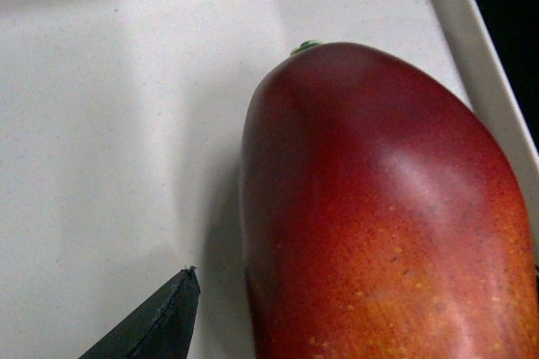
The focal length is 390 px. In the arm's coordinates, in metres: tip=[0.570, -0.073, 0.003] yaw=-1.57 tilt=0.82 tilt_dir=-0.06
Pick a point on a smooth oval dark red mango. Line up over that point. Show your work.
Smooth oval dark red mango: pixel (391, 288)
Where the gripper would land: (351, 272)
Offset right in the picture ≈ 0.001 m
Offset up in the picture ≈ -0.005 m
Picture right, in the arm's axes = (cos(yaw), sin(yaw)) = (cos(-1.57), sin(-1.57)) = (0.001, -1.000)
Picture up, in the arm's axes = (-sin(yaw), cos(yaw)) = (1.000, 0.001)
Move = offset right × picture right + offset up × picture up = 0.001 × (0.001, -1.000) + (-0.005) × (1.000, 0.001) = (-0.005, -0.001) m
New position = tip + move = (0.570, -0.073) + (-0.005, -0.001) = (0.565, -0.074) m
Length of the move = √((-0.005)² + (-0.001)²) = 0.005 m
Lined up before the move (within 0.02 m)? 0.005 < 0.02, so yes
